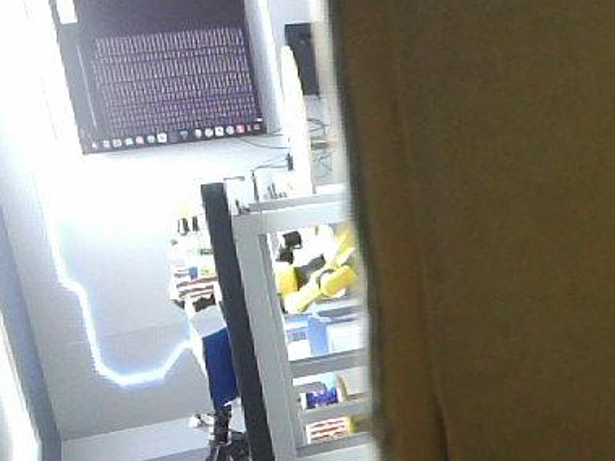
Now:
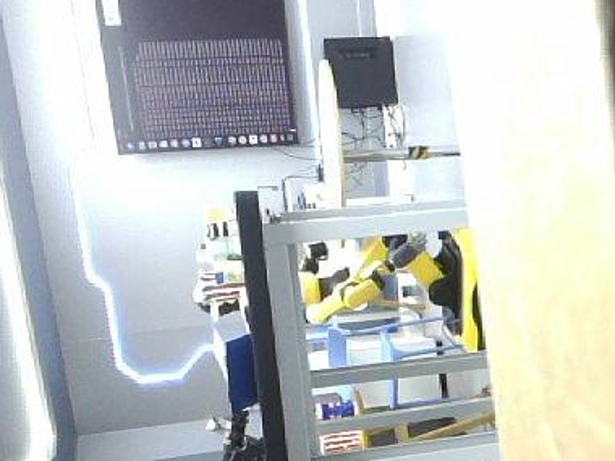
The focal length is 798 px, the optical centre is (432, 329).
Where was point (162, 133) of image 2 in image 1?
[126, 130]
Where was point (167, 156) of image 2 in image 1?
[133, 153]
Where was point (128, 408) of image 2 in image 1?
[111, 411]
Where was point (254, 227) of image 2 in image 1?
[223, 219]
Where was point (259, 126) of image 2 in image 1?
[225, 118]
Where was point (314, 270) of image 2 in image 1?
[289, 260]
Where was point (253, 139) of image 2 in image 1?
[219, 131]
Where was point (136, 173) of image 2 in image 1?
[102, 172]
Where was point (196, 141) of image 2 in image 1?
[162, 136]
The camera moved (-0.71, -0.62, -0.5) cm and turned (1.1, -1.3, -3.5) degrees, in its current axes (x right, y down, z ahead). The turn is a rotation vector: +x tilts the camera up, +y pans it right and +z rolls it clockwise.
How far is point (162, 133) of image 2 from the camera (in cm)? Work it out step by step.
Match in image 1: (126, 130)
Lens distortion: small
Without the rotation = (126, 130) rotated by (-1.1, 1.3, 3.5) degrees = (160, 130)
Parallax in y = 130 − 133 = -3 px, too small to triangulate
Estimated depth ≈ 496.8 cm
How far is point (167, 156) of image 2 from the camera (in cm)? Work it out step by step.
Match in image 1: (133, 153)
Lens distortion: small
Without the rotation = (133, 153) rotated by (-1.1, 1.3, 3.5) degrees = (165, 153)
Parallax in y = 153 − 156 = -3 px, too small to triangulate
Estimated depth ≈ 499.3 cm
